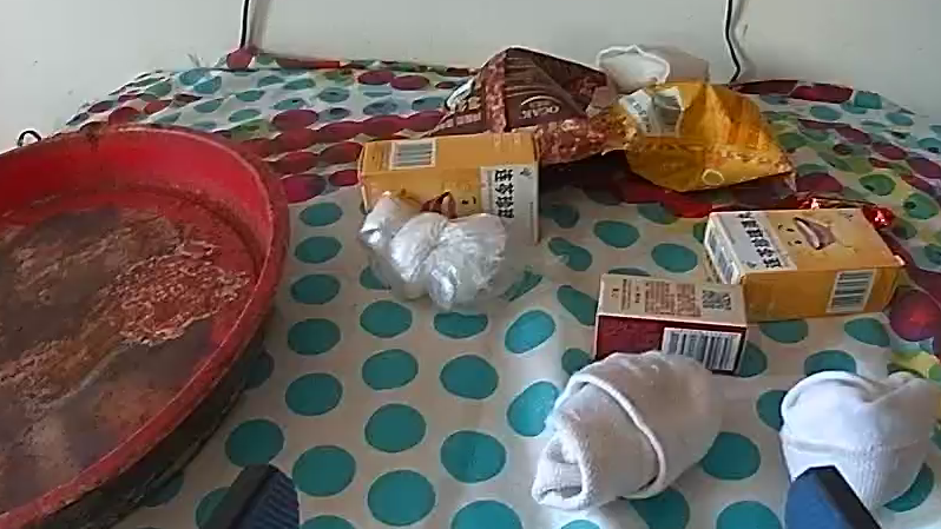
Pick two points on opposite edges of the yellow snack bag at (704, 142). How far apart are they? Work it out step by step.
Physical size ≈ 6.1 cm
Edges: (691, 83), (714, 187)
Apparent size = sqrt((714 - 691)^2 + (187 - 83)^2) = 107 px
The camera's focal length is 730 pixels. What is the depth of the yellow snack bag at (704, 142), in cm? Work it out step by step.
Depth = focal length * physical size / apparent size = 730 * 6.1 / 107 = 41.6 cm
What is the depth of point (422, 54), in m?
0.558
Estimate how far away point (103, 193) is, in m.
0.406
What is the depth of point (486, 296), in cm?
31.5
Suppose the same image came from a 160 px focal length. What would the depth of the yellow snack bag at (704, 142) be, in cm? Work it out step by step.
Depth = focal length * physical size / apparent size = 160 * 6.1 / 107 = 9.1 cm
